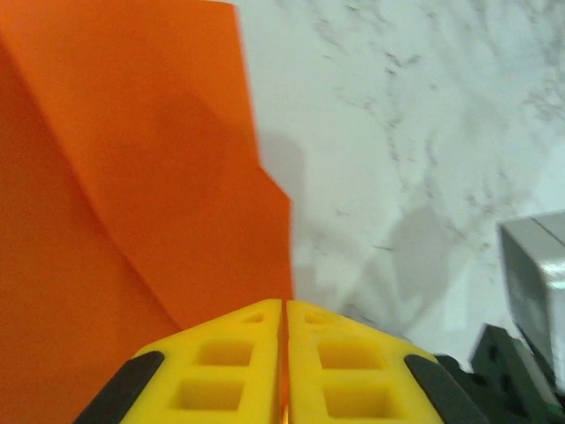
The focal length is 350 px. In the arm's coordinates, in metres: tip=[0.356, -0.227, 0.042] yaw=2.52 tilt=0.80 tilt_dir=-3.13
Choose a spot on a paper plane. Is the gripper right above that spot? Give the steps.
Paper plane: pixel (132, 176)
Going straight down, the gripper lands at: (232, 292)
Offset right in the image ≈ -0.032 m
Offset up in the image ≈ 0.039 m
Image right, in the arm's axes = (cos(yaw), sin(yaw)) = (cos(2.52), sin(2.52)) = (-0.813, 0.582)
Image up, in the arm's axes = (-sin(yaw), cos(yaw)) = (-0.582, -0.813)
Move = offset right * image right + offset up * image up = -0.032 * (-0.813, 0.582) + 0.039 * (-0.582, -0.813) = (0.003, -0.050) m
Goal = tip + move = (0.356, -0.227) + (0.003, -0.050) = (0.359, -0.277) m
Distance to move = sqrt(0.003^2 + (-0.050)^2) = 0.050 m
Lined up (within 0.02 m)? 0.050 >= 0.02, so no
